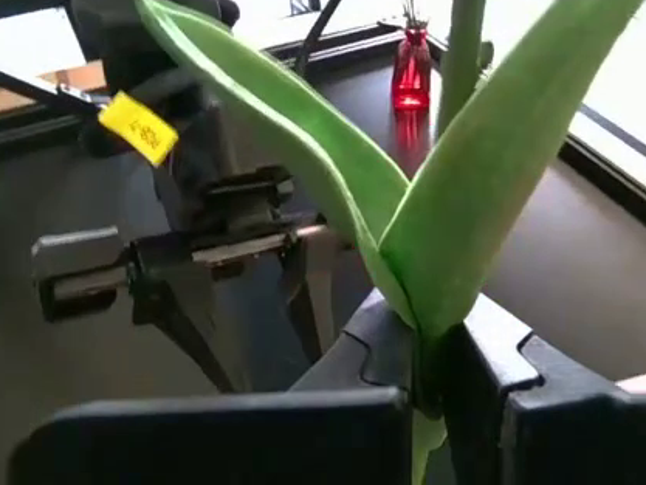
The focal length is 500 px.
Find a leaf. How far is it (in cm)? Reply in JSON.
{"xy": [477, 177], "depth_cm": 7.8}
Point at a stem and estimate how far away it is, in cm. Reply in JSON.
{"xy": [460, 68], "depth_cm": 8.6}
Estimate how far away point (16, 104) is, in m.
0.653
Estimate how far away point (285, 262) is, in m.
0.293
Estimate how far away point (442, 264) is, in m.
0.084
